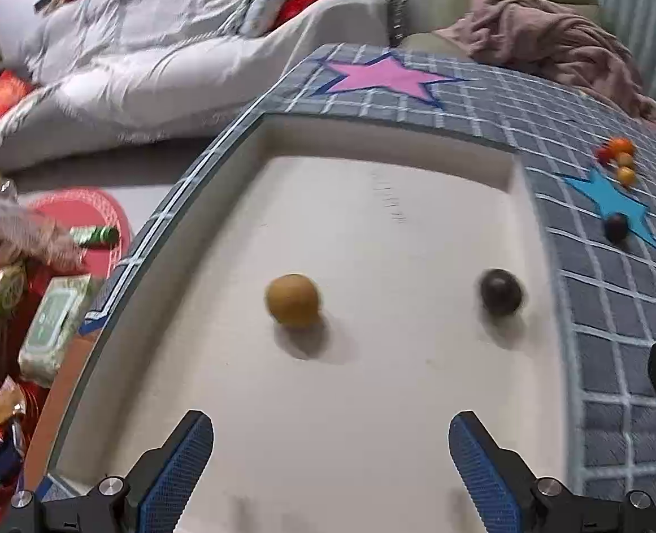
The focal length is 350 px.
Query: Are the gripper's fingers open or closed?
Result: Open, with nothing between them
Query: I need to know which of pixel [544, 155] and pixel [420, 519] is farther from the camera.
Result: pixel [544, 155]
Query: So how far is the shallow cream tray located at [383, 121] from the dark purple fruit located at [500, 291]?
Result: 16.5cm
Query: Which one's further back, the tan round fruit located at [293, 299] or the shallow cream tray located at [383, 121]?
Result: the shallow cream tray
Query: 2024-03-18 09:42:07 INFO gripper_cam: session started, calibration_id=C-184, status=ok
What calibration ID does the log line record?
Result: The calibration ID in the log line is C-184.
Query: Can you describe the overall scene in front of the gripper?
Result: Two gripper fingers with blue pads reach over a shallow, pale tray holding a couple of small round objects. The tray rests on a grey checked cloth decorated with star shapes, with more round objects off to the right. Bedding is visible behind it, and assorted packages are piled on the left.
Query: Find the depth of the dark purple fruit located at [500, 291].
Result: 15.7cm
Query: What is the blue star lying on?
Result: The blue star is lying on the grey checked cloth.
